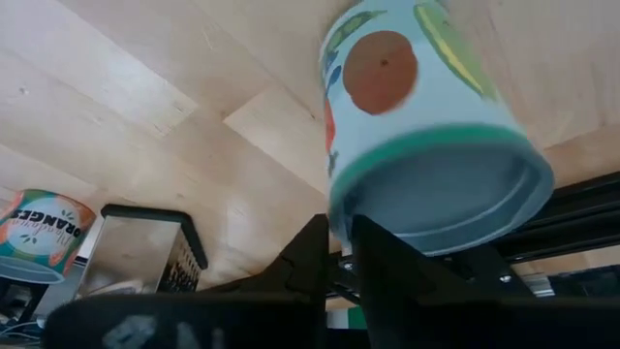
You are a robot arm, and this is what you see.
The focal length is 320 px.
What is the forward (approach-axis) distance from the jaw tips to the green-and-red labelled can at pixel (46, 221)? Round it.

About 5in

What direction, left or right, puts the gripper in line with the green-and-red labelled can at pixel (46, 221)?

Left

